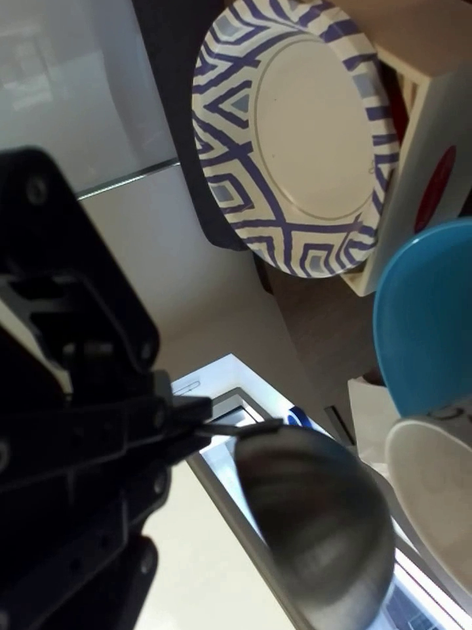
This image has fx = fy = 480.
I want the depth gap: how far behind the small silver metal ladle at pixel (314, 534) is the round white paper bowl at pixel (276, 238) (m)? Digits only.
0.179
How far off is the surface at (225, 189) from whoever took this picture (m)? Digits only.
0.314
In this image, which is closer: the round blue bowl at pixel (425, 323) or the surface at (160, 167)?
round blue bowl at pixel (425, 323)
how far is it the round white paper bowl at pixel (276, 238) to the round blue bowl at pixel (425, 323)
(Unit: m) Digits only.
0.103
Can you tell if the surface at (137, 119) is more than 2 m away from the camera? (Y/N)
N
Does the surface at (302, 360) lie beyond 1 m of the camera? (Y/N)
N
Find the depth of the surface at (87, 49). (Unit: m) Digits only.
1.427
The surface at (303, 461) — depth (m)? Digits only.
0.136
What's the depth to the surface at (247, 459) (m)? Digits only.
0.139
